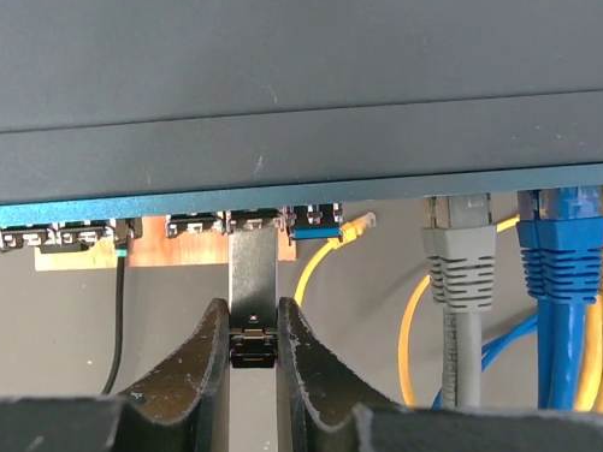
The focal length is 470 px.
Input: Find the depth of pixel (104, 108). Report lengths in centimeters. Answer in a sentence.
Output: The estimated depth of pixel (104, 108) from the camera is 10.1 cm.
Input: Ranking pixel (396, 146) and pixel (193, 394) by distance from the camera, which comes out farther? Answer in a sentence.
Output: Of the two, pixel (396, 146) and pixel (193, 394), the farther is pixel (396, 146).
Input: Which object has the greater depth, pixel (47, 167) or pixel (76, 372)? Answer in a sentence.
Output: Of the pair pixel (47, 167) and pixel (76, 372), the one farther out is pixel (76, 372).
Input: does pixel (437, 212) exceed 5.1 cm in distance from the camera
Output: Yes
